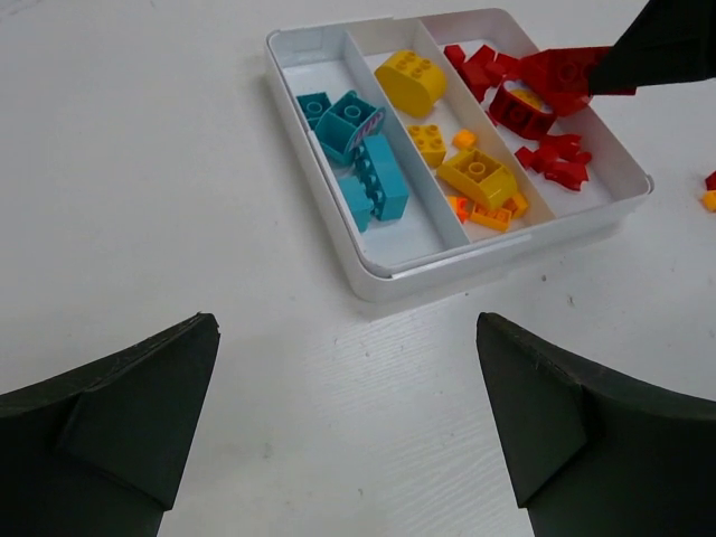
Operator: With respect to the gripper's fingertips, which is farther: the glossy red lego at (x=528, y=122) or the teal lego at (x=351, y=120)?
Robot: The glossy red lego
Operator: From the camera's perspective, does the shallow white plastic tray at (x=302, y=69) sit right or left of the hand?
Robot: Left
